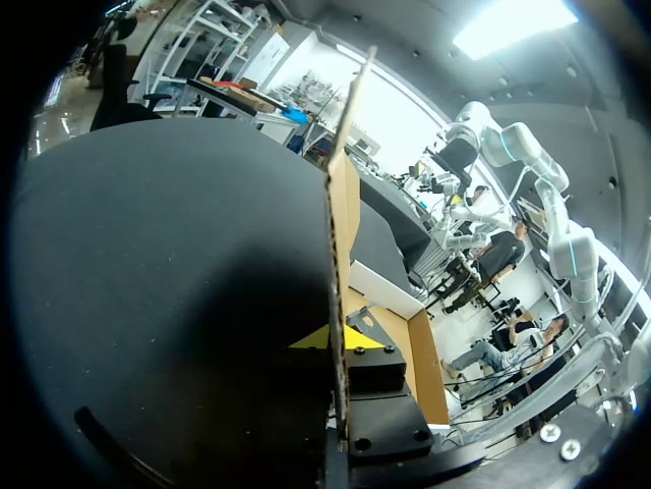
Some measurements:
Query: As seen in the photo, which lies farther from the camera: the surface at <176, 248> or the surface at <425, 138>? Reply in plain English.
Result: Looks like the surface at <425, 138>.
Query: Please report the distance between the lens and the surface at <396, 155>. A rough figure will do. Reply in plain English.
Result: About 4.0 meters.
Query: What's the range from the camera to the surface at <408, 87>? A rough figure will do. Reply in plain English.
Result: I'd estimate 3.1 meters.
Query: Order the surface at <445, 83> and the surface at <292, 252> by distance to the camera: which is closest? Reply in plain English.
Result: That would be the surface at <292, 252>.
